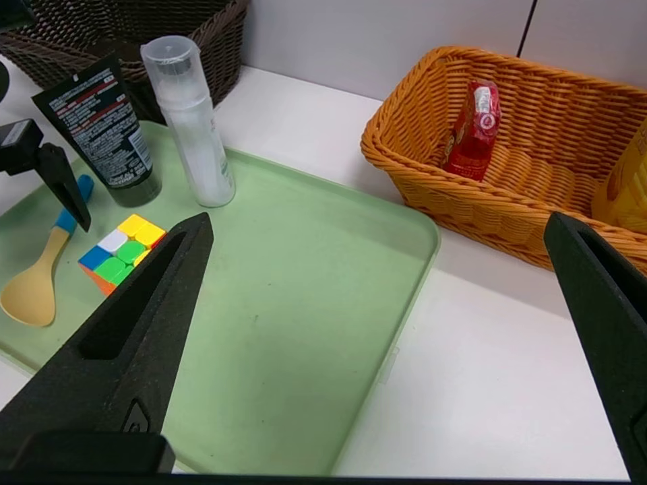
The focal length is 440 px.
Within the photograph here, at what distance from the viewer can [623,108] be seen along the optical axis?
0.382 meters

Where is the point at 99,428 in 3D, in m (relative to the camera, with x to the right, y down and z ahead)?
(-0.034, 0.028, 0.067)

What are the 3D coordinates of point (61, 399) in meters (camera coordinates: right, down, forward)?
(-0.042, 0.025, 0.070)

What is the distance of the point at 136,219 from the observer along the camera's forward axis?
343 mm

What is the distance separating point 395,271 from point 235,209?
0.168 m

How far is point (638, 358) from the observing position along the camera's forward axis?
0.266 feet

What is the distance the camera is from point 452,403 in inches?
11.96

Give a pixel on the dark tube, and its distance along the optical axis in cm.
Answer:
(103, 134), 37.7 cm

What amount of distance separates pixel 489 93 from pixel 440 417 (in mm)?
247

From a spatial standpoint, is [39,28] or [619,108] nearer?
[619,108]

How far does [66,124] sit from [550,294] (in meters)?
0.418

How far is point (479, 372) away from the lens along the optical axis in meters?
0.318

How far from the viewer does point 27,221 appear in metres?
0.432

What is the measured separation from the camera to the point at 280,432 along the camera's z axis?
0.293 meters

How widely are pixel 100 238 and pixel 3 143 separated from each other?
0.406 feet

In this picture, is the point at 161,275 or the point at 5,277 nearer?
the point at 161,275

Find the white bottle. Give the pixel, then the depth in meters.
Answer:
(193, 128), 0.353 meters

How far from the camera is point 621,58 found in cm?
37.5

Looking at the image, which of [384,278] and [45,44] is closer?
[384,278]
